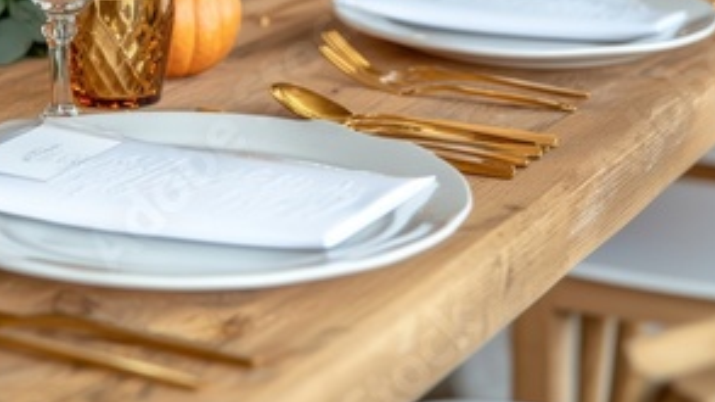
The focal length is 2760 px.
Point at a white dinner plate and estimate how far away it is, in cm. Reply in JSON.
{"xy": [207, 259], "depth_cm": 128.8}
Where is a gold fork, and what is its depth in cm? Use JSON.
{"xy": [49, 322], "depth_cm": 123.6}
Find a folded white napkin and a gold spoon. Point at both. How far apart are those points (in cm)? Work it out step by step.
Folded white napkin: pixel (169, 191), depth ≈ 136.6 cm
Gold spoon: pixel (400, 123), depth ≈ 156.6 cm
Difference across the image ≈ 12.8 cm
Depth difference = 156.6 - 136.6 = 20.0 cm
Distance = √(difference across the image² + depth difference²) = √(12.8² + 20.0²) = 23.7 cm
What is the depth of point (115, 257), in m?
1.293
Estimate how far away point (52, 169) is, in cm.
139.3
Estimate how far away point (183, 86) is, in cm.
171.3
